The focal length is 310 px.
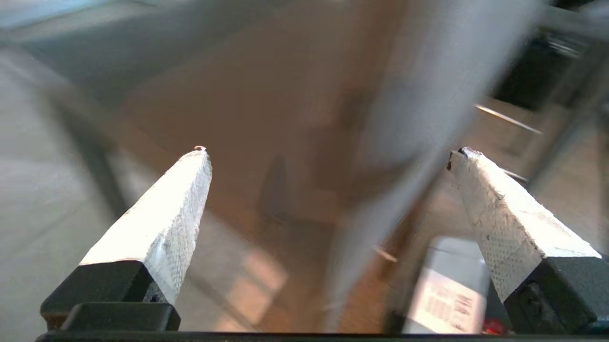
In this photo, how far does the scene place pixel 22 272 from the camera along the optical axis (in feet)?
2.475

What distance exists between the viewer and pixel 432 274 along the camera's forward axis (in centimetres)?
56.4

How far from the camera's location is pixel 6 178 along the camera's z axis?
3.152 ft

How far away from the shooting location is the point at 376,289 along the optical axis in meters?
0.801

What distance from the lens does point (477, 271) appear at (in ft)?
1.878

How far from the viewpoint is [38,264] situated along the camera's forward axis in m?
0.772

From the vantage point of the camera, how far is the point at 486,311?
52.4 centimetres

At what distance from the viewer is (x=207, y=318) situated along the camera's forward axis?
2.328ft
